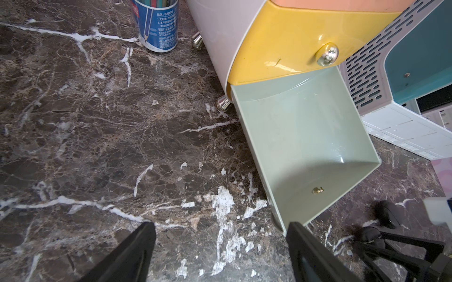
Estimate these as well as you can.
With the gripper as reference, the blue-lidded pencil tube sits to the left.
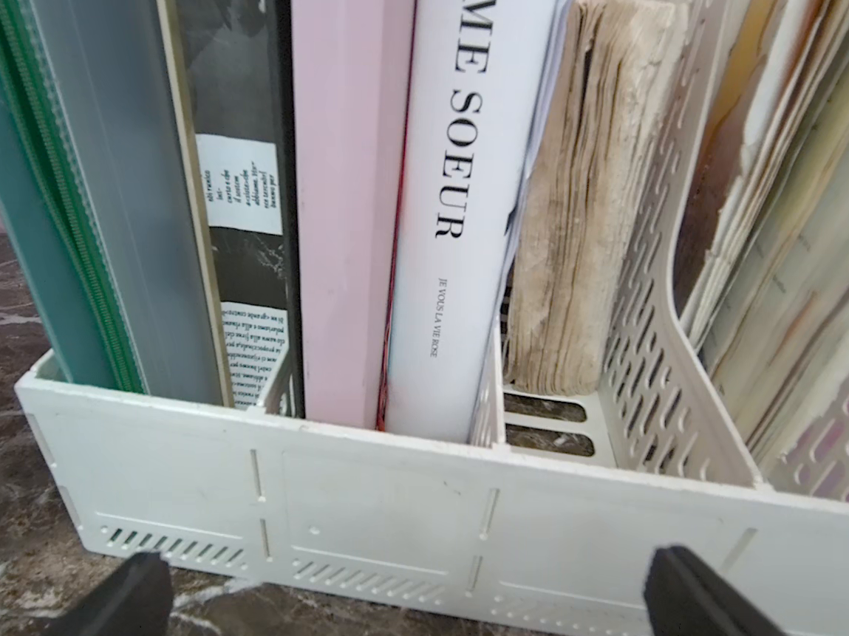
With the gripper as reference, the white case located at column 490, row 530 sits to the right.
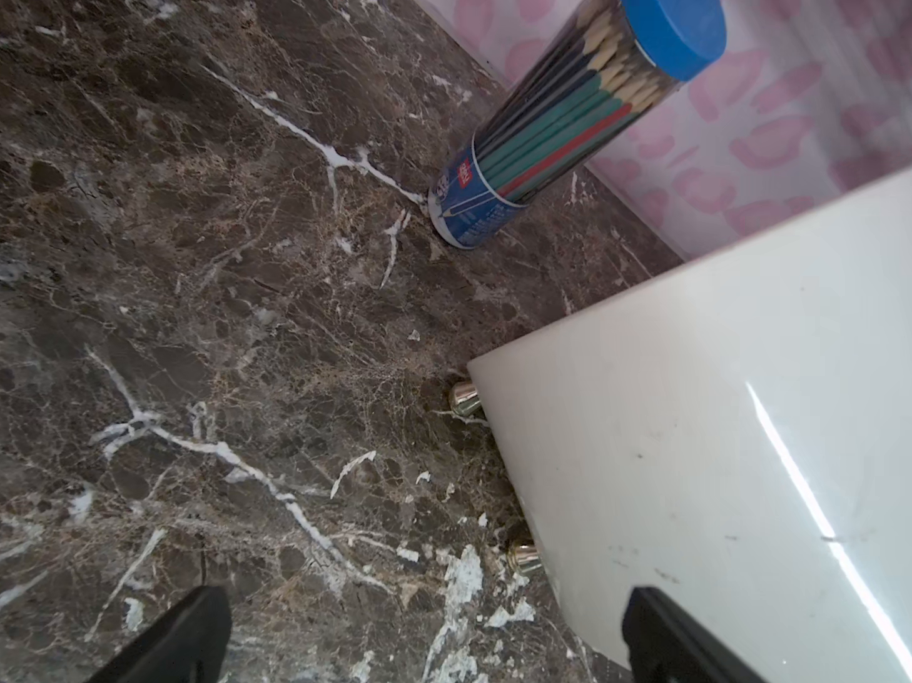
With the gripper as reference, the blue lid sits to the right.
